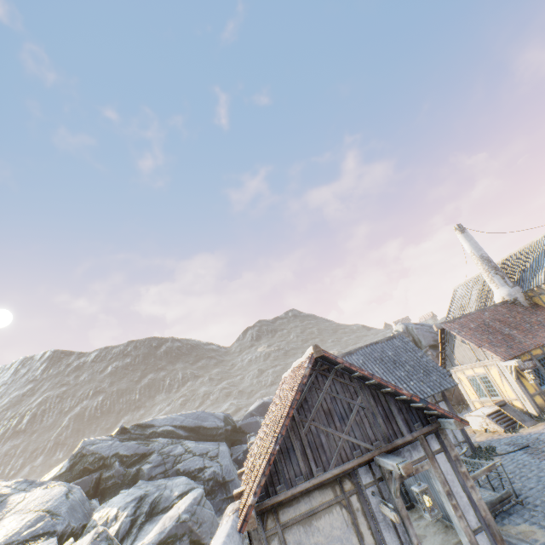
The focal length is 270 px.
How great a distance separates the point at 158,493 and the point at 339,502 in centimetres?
1296

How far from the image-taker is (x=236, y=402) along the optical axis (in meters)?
62.2

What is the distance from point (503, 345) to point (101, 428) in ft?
289

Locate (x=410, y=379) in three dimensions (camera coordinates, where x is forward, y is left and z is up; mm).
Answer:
(13289, -6707, -5212)

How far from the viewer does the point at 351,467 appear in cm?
695

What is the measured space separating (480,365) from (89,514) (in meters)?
22.7

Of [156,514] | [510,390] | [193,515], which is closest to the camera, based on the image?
[193,515]

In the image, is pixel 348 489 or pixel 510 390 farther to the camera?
pixel 510 390

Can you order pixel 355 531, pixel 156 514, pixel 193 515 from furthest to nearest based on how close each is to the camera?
pixel 156 514 → pixel 193 515 → pixel 355 531

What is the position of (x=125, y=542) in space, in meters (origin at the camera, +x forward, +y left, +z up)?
(11.83, 6.38, -11.74)

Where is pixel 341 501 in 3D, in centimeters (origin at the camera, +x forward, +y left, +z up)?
(687, -173, -577)

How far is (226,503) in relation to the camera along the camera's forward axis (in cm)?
1759

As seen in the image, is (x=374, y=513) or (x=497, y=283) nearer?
(x=374, y=513)

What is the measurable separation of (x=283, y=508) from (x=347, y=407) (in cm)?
288

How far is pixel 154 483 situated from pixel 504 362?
67.9 ft

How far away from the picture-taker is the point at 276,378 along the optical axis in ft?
241

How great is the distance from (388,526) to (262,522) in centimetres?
312

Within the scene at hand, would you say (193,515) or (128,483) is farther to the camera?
(128,483)

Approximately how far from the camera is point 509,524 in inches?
299

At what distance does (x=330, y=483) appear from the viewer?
702 centimetres

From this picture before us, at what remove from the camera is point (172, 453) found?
20359mm

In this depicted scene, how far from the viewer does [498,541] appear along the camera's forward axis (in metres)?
6.76

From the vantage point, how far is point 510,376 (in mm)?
14281
